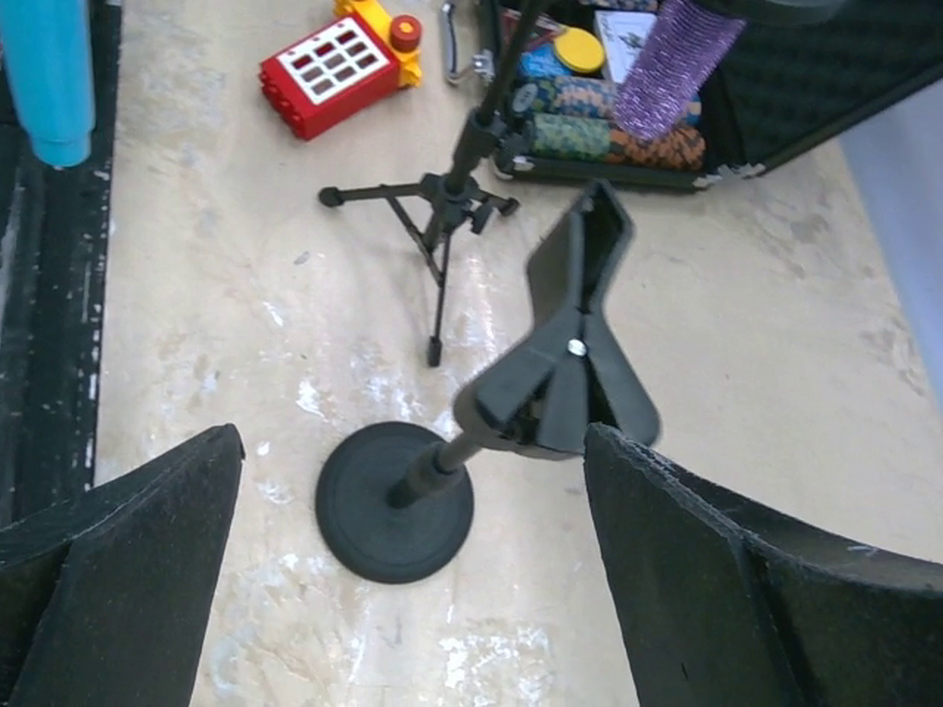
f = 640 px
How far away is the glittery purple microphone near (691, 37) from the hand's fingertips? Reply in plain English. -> About 26.9 centimeters straight-line.
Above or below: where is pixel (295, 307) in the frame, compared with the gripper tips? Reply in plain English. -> Pixel (295, 307) appears above the gripper tips in the frame.
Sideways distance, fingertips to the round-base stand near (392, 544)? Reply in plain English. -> Just about 1.3 centimeters to the left.
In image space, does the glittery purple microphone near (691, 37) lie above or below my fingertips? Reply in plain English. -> In the frame, the glittery purple microphone near (691, 37) is above the fingertips.
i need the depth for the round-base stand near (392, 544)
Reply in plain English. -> I'd estimate 42.4 centimeters.
